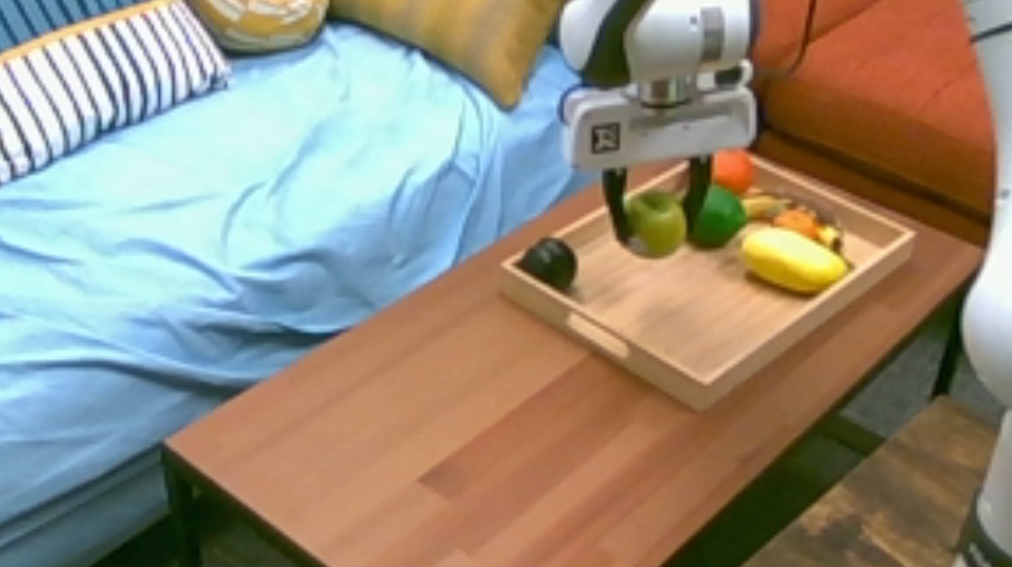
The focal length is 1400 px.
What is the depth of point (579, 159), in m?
1.40
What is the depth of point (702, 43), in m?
1.23
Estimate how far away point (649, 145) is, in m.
1.41
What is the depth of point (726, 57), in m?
1.25
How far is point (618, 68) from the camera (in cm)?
121.7
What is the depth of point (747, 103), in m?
1.40
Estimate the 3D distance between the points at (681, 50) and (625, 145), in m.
0.19
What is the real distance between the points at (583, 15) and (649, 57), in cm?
6.9
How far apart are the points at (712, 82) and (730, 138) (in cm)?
8.0
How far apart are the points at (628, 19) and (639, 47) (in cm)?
4.8
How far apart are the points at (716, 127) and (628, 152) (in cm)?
9.4
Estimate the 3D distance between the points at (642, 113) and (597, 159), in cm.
6.3
